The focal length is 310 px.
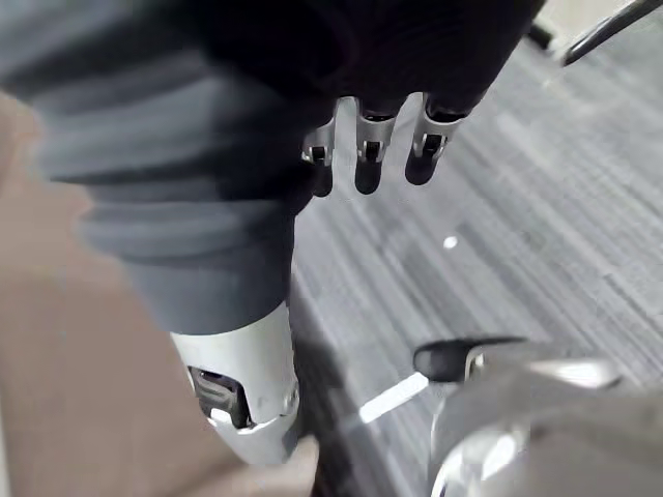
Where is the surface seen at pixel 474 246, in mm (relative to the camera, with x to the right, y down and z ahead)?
(306, -27, 627)

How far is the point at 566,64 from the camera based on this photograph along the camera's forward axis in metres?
0.686

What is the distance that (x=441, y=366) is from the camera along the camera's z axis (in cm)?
56.9

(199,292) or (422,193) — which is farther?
(422,193)

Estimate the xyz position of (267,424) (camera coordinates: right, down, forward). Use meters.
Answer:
(-0.015, 0.044, 0.083)

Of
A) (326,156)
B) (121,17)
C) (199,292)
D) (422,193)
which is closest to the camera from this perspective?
(121,17)

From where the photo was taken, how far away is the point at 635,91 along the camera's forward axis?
62.9 cm

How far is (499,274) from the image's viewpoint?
598 mm

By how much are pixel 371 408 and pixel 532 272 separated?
398 millimetres

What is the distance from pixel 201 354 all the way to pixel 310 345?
0.619m

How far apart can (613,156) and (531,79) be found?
25.2 cm

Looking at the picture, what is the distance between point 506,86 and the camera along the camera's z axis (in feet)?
2.373

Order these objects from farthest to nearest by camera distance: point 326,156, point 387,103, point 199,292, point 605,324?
1. point 605,324
2. point 326,156
3. point 387,103
4. point 199,292

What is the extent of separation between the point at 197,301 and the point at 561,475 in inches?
5.35

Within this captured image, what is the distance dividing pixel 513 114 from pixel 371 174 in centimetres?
70.8

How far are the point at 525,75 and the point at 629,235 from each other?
0.424 metres

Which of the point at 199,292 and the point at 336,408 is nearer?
the point at 199,292

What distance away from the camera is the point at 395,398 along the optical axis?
1.918ft

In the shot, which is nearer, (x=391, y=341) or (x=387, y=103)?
(x=387, y=103)

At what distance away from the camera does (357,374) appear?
618 millimetres

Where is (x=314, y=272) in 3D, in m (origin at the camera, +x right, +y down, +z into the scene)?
(-0.021, 0.029, 0.718)

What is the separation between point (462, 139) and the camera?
0.710 meters

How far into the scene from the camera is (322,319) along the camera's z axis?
2.219ft
